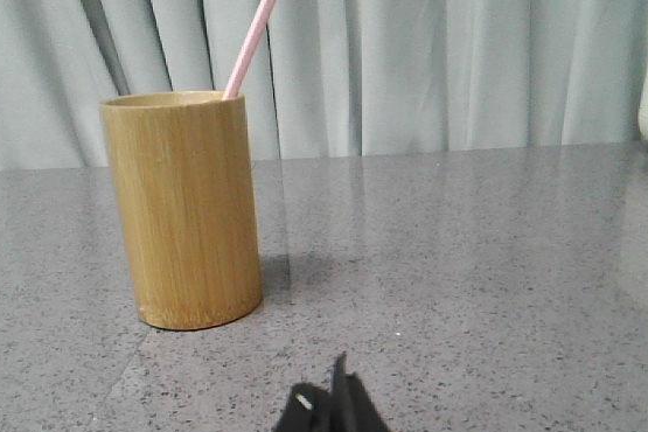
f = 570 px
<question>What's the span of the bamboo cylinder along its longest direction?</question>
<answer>149 mm</answer>
